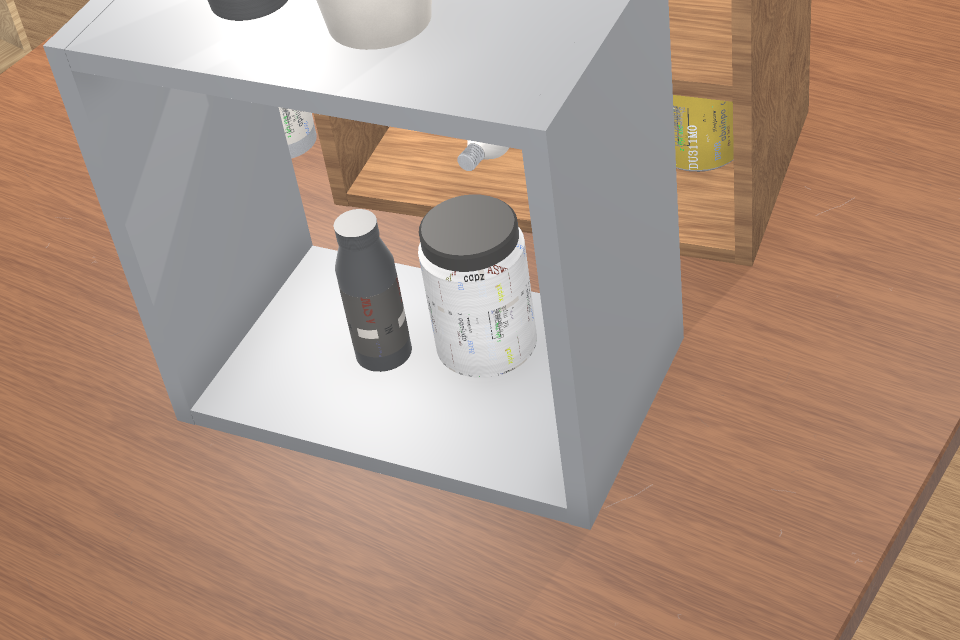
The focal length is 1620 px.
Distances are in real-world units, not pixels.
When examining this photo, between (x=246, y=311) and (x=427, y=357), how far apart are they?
0.146 meters

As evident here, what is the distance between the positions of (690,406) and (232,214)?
35.7 centimetres

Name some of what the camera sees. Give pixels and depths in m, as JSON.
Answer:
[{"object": "jar", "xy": [477, 285], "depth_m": 1.099}]

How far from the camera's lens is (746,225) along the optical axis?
47.90 inches

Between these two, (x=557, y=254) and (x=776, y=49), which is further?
(x=776, y=49)

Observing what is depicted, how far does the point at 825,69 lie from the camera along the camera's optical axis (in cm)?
141.6

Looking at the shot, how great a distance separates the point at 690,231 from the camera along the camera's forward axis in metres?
1.261

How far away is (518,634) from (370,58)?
37.0 cm

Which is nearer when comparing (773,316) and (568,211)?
(568,211)

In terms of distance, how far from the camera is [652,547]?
105.8cm

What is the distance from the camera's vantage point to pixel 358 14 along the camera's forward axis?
0.907m

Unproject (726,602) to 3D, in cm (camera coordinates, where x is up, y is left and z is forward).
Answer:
(-17.7, -15.5, 102.0)

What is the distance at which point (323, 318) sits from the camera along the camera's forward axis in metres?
1.235

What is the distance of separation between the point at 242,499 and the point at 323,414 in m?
0.084

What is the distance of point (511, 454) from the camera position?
1111 millimetres

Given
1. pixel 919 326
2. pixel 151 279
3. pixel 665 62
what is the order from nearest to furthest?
pixel 665 62 < pixel 151 279 < pixel 919 326

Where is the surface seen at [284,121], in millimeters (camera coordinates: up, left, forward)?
(170, 167, 1387)

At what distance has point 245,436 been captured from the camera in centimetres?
117.3
